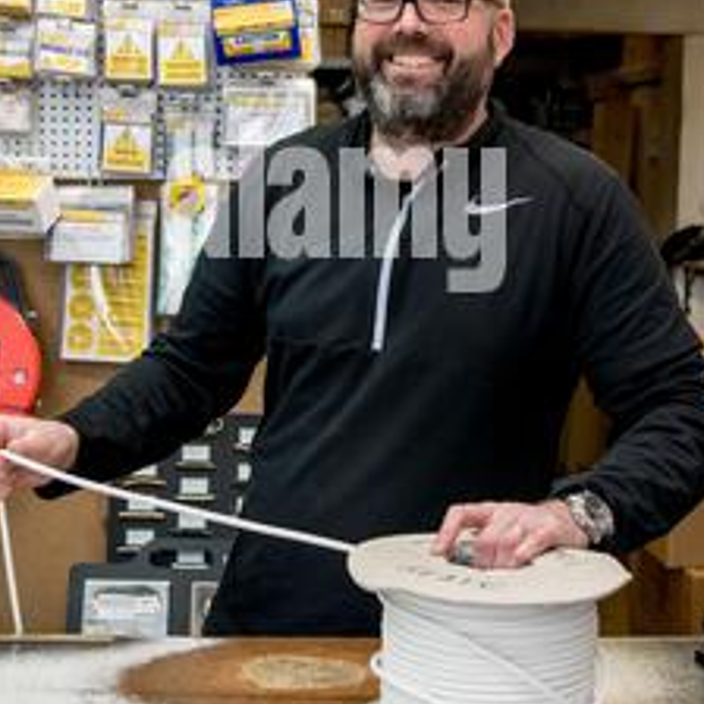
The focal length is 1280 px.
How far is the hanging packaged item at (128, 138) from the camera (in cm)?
303.3
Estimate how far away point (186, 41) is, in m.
3.01
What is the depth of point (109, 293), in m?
3.09
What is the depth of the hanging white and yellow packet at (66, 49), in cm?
296.7
